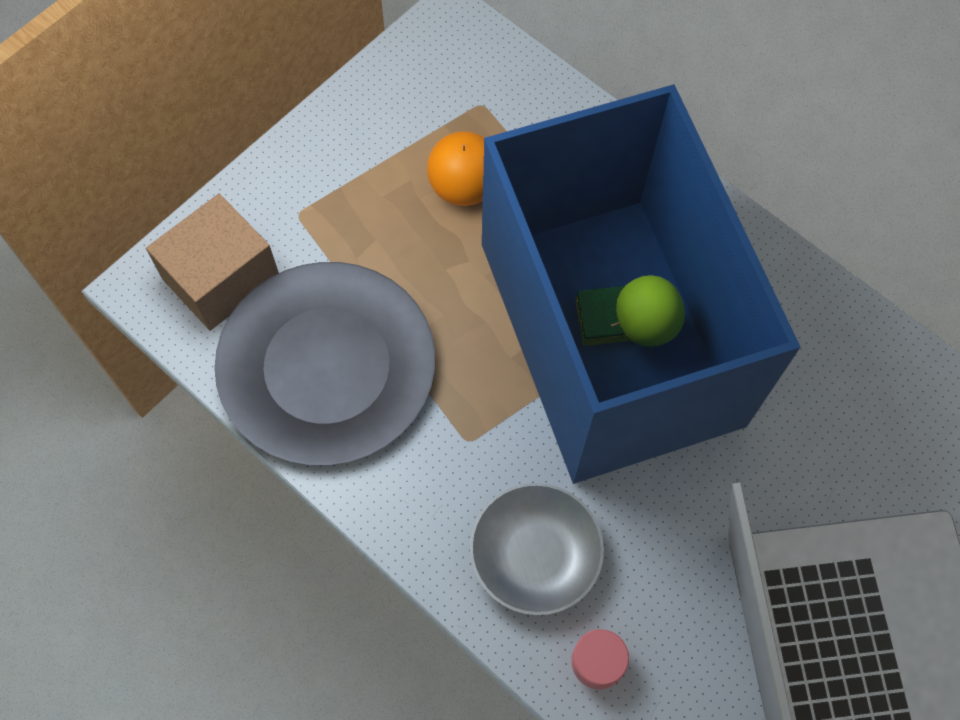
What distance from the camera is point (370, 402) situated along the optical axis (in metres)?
1.262

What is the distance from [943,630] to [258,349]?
768 millimetres

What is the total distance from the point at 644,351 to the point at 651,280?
0.103 metres

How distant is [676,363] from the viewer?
1284 mm

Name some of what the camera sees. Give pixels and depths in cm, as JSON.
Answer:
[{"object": "bowl", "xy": [536, 548], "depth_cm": 120.3}, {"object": "cylinder", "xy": [600, 659], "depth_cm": 113.2}]

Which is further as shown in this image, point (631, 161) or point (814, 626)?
point (631, 161)

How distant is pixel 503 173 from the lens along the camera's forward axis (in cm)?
112.3

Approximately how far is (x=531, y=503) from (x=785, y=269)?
406mm

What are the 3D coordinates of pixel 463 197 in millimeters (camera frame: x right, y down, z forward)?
(-19, -182, 1312)

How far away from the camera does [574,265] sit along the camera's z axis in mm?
1329

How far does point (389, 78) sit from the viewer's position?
1428 millimetres

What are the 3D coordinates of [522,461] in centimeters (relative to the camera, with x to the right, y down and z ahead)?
(4.5, 10.8, 124.3)

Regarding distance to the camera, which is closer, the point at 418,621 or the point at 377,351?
the point at 377,351

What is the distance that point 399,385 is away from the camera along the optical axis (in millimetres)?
1264

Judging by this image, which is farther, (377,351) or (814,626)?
(377,351)

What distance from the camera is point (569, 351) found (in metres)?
1.053

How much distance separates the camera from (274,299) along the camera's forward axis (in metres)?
1.298

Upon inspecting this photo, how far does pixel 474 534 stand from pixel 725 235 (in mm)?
388
